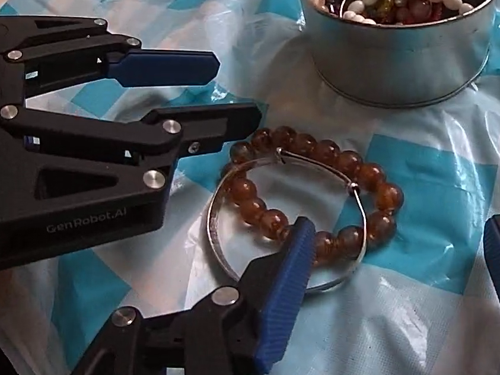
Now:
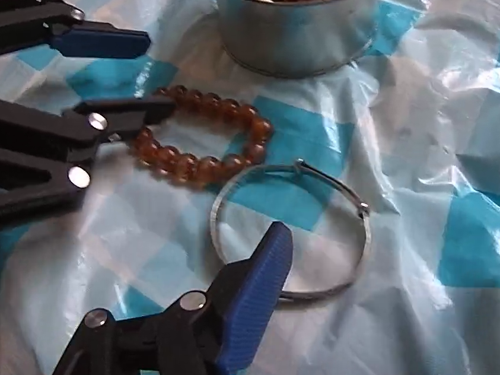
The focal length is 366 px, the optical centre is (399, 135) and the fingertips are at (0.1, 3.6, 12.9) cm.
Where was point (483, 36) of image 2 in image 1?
out of view
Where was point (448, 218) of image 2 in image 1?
out of view
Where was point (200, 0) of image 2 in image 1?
[280, 24]
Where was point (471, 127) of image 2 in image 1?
out of view
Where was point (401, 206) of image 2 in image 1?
out of view
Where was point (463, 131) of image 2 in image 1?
out of view
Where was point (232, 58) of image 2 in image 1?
[333, 89]
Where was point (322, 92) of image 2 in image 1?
[450, 125]
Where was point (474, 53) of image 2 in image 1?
out of view
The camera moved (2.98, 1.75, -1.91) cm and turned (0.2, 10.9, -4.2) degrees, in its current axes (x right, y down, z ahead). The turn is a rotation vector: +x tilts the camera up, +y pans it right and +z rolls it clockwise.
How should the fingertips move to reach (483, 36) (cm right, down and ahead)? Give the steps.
Same point in image 1: out of view, so can't triangulate
Estimated depth ~ 20.9 cm
Right of the camera ~ 5.0 cm
Down from the camera ~ -5.9 cm
Offset = (right, down, depth) - fingertips = (5.0, -5.9, 20.9) - (0.1, 3.6, 12.9) = (4.9, -9.5, 8.0) cm
Between the fingers? no
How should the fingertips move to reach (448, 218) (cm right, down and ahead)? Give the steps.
Same point in image 1: out of view, so can't triangulate
Estimated depth ~ 14.3 cm
Right of the camera = (x - centre x) * depth / focal length = (448 - 399) * 14.3 / 366 = 1.9 cm
Down from the camera = (y - centre y) * depth / focal length = (218 - 135) * 14.3 / 366 = 3.2 cm
Offset = (right, down, depth) - fingertips = (1.9, 3.2, 14.3) - (0.1, 3.6, 12.9) = (1.8, -0.4, 1.4) cm
Between the fingers? maybe
